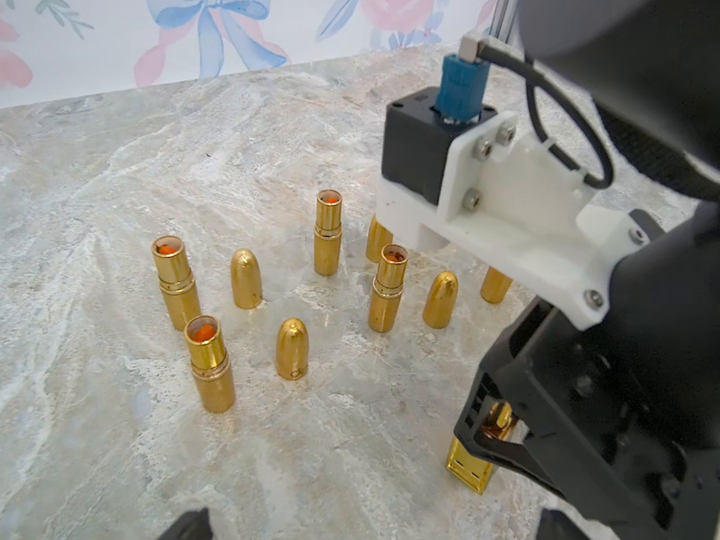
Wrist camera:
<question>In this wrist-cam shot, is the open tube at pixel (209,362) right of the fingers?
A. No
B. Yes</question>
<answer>A. No</answer>
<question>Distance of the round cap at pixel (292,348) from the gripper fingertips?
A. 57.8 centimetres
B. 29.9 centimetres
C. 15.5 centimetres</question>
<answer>C. 15.5 centimetres</answer>
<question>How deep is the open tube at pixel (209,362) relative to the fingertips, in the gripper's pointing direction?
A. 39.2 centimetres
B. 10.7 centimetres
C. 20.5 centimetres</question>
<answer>B. 10.7 centimetres</answer>
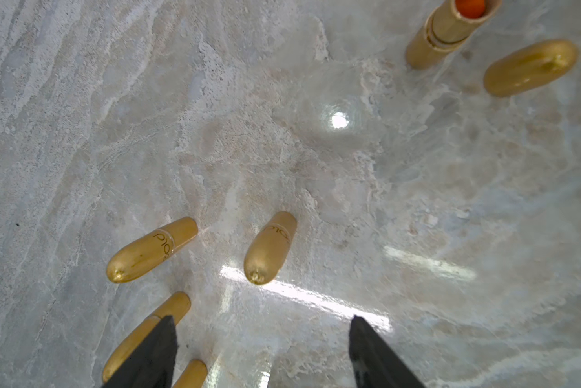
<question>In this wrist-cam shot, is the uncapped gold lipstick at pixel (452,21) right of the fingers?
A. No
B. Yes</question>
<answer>B. Yes</answer>
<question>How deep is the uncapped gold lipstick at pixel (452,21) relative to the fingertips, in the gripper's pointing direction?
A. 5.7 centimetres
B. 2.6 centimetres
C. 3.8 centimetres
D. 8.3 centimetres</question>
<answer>A. 5.7 centimetres</answer>
